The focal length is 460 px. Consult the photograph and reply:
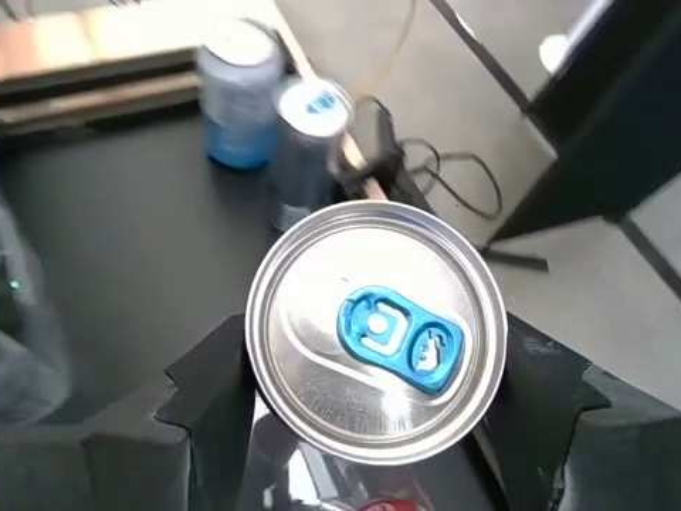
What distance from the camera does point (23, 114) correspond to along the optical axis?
412mm

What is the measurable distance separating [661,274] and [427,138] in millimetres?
872

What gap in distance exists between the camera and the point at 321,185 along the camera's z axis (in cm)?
35.2

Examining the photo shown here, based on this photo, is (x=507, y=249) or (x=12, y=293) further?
(x=507, y=249)

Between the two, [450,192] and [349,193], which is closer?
[349,193]

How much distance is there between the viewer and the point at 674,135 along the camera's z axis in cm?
116.3

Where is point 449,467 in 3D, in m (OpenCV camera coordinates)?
(0.078, 0.154, 0.338)

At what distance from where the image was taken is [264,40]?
34.7 cm

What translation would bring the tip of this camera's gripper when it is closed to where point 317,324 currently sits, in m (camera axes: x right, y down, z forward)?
(-0.006, -0.007, -0.032)

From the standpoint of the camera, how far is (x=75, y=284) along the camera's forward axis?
35.7 centimetres

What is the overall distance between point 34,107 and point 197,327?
0.913 feet

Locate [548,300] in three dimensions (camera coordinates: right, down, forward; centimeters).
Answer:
(62.1, 13.5, 142.9)

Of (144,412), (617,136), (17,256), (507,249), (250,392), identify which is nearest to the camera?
(144,412)

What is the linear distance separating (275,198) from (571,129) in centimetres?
159.6

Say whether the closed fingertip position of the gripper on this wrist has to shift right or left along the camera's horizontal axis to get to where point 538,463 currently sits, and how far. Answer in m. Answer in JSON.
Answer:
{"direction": "right", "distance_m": 0.027}

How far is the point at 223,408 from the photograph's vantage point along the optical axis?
2.94 inches

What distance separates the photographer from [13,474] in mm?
33

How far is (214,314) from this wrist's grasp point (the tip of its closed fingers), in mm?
280

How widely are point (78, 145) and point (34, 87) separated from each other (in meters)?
0.076

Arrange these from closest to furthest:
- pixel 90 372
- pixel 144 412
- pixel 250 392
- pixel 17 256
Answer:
pixel 144 412
pixel 250 392
pixel 17 256
pixel 90 372

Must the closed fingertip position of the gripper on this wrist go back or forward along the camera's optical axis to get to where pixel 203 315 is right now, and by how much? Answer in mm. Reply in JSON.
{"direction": "forward", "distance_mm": 256}

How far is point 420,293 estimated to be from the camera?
81 millimetres

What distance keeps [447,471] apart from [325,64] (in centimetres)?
165.1

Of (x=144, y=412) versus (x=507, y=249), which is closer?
(x=144, y=412)

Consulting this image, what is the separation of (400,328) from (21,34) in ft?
1.902

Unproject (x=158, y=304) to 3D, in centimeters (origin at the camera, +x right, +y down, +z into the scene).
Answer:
(-14.8, 4.0, 36.3)

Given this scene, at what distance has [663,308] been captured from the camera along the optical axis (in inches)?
58.49
